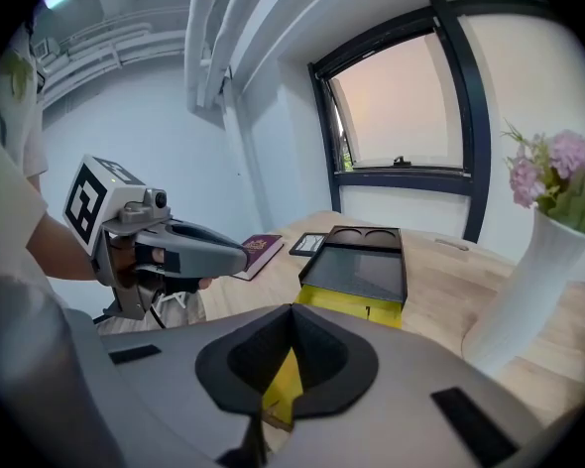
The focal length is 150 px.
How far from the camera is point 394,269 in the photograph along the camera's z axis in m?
0.276

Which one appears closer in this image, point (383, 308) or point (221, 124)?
point (383, 308)

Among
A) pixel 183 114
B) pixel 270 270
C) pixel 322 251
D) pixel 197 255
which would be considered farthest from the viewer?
pixel 183 114

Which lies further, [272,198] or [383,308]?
[272,198]

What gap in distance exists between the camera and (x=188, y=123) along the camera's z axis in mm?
1207

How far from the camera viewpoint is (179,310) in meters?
1.240

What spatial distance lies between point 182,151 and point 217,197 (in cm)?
64.2

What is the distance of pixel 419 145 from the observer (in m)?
0.647

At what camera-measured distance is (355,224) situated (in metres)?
0.645

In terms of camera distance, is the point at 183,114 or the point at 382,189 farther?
the point at 183,114

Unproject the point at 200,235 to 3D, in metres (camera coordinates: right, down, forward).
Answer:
(-0.110, 0.002, 0.163)

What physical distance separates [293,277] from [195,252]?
0.337m

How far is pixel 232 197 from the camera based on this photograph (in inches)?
61.03

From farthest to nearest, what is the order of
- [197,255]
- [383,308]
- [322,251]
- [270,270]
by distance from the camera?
1. [270,270]
2. [322,251]
3. [383,308]
4. [197,255]

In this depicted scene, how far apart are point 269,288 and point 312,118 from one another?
1098 mm

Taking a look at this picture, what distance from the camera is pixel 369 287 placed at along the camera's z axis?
255 mm

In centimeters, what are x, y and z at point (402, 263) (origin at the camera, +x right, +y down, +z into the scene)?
(23.3, 6.3, 27.5)

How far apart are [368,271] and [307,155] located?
90.5 centimetres

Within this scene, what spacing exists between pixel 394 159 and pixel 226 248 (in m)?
1.138

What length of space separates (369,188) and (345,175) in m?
0.197

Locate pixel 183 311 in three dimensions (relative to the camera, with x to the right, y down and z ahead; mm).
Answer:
(-1098, 794, 1225)

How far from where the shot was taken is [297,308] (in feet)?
0.342

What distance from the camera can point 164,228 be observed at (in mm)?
123
